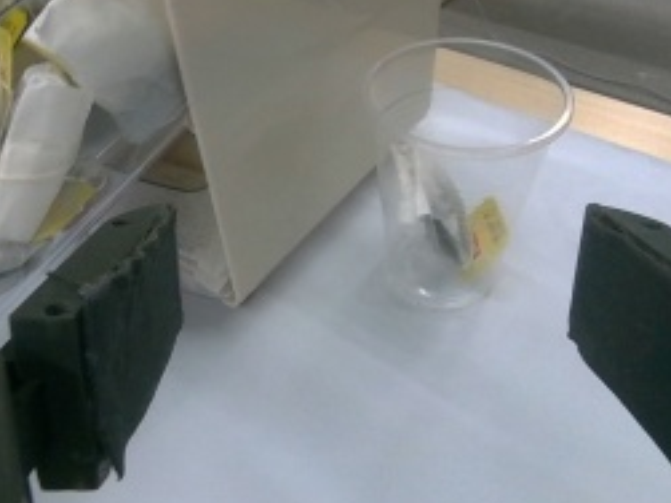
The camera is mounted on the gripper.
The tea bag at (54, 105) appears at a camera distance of 13.7 centimetres.
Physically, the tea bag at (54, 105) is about 4.1 centimetres in length.
